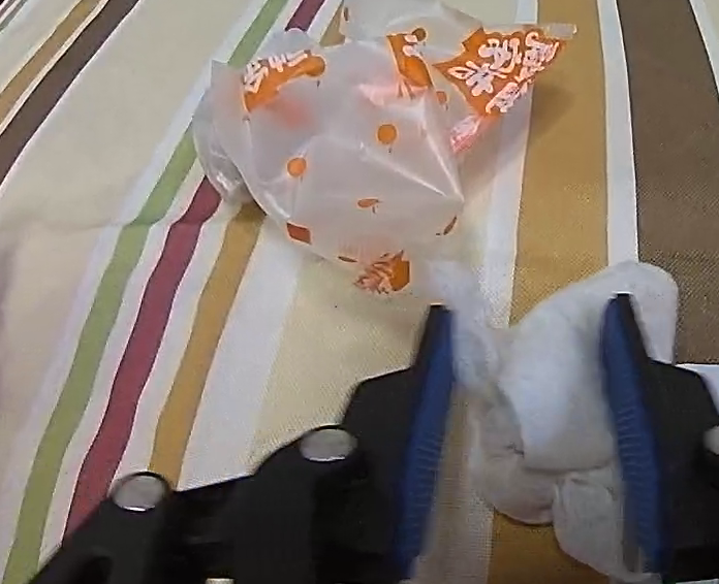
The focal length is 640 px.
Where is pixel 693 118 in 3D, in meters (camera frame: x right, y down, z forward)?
(0.102, -0.052, 0.170)

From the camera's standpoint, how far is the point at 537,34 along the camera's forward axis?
17.0cm

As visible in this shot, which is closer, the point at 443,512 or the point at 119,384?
the point at 443,512

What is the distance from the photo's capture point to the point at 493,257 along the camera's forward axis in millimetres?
163

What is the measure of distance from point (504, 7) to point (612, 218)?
0.383 feet

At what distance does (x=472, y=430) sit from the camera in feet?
0.433

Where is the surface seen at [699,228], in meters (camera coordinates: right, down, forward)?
(0.088, -0.015, 0.148)

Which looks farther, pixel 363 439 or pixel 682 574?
pixel 363 439

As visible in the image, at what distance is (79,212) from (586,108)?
0.607 feet

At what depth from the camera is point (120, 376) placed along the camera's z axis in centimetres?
17.5

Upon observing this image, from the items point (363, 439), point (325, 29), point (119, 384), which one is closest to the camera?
point (363, 439)

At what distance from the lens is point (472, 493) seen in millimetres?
131

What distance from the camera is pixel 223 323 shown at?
0.575 feet

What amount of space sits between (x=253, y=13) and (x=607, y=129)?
0.590 ft

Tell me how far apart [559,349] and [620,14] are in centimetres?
16.0

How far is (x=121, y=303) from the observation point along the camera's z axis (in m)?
0.190

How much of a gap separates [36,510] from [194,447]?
5.7 cm

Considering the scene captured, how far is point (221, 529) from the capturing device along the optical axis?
7.8 cm

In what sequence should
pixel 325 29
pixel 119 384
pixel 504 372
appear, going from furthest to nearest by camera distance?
pixel 325 29, pixel 119 384, pixel 504 372

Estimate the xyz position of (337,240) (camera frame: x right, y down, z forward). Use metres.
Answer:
(-0.005, -0.010, 0.130)

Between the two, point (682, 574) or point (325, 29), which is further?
point (325, 29)

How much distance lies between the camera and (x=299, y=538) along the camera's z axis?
0.236 ft

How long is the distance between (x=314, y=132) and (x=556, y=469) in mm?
88
